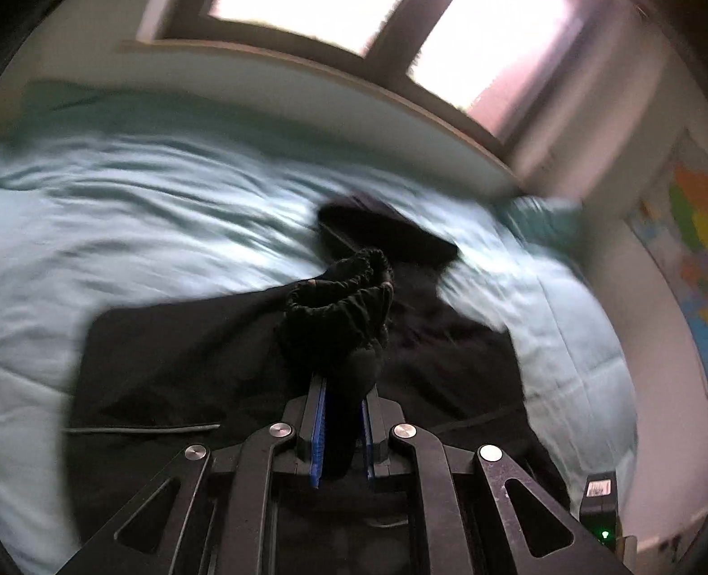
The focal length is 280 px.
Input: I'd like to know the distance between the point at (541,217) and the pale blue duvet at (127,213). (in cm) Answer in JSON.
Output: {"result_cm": 104.6}
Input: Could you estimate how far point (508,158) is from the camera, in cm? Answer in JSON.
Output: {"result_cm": 85.4}
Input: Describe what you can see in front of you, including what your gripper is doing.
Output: A black garment is spread out on a bed with pale blue bedding, and my gripper's two fingers are holding a bunched, gathered part of it. Behind the bed is a bright window with a dark frame, and a colourful picture or map hangs on the wall to the right.
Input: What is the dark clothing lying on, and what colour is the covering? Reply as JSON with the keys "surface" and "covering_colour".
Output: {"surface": "bed", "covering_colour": "pale blue"}
